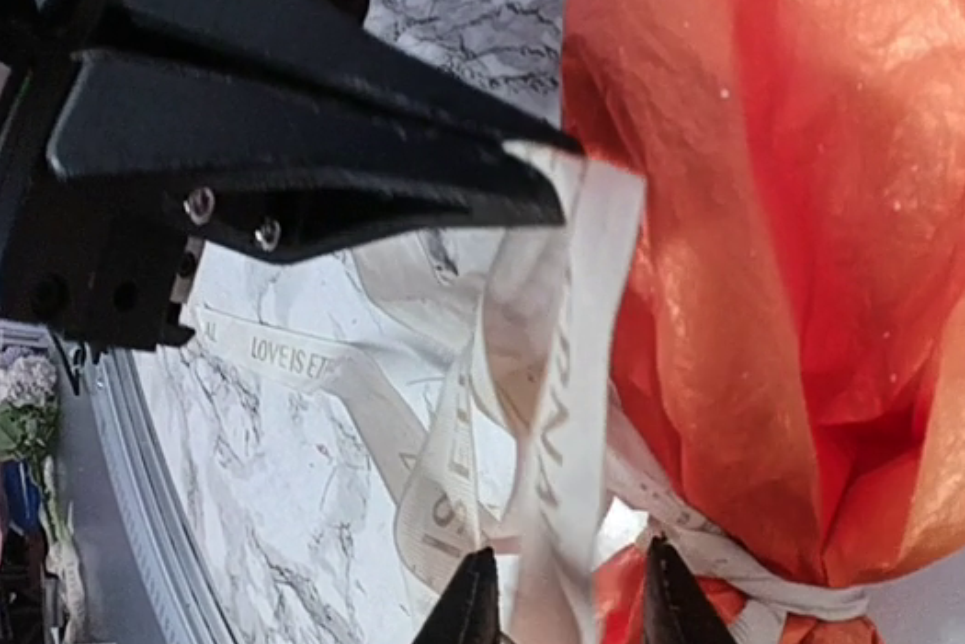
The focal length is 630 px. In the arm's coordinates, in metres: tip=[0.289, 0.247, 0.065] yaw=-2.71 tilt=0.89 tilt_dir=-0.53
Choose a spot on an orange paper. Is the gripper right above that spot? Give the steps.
Orange paper: pixel (868, 46)
Spot straight below the gripper: (568, 579)
Offset right in the image ≈ 0.053 m
Offset up in the image ≈ 0.091 m
Image right, in the arm's axes = (cos(yaw), sin(yaw)) = (cos(-2.71), sin(-2.71)) = (-0.908, -0.418)
Image up, in the arm's axes = (-sin(yaw), cos(yaw)) = (0.418, -0.908)
Move = offset right * image right + offset up * image up = 0.053 * (-0.908, -0.418) + 0.091 * (0.418, -0.908) = (-0.010, -0.105) m
Goal = tip + move = (0.289, 0.247) + (-0.010, -0.105) = (0.279, 0.142) m
Length of the move = sqrt((-0.010)^2 + (-0.105)^2) = 0.105 m
Lined up (within 0.02 m)? 0.105 >= 0.02, so no
